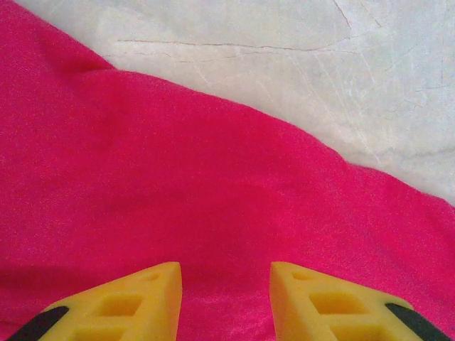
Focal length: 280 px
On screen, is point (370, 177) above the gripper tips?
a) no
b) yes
b
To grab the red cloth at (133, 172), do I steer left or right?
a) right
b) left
b
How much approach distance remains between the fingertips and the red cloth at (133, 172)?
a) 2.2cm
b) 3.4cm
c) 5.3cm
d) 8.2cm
c
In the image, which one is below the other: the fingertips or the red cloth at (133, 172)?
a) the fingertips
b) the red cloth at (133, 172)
a
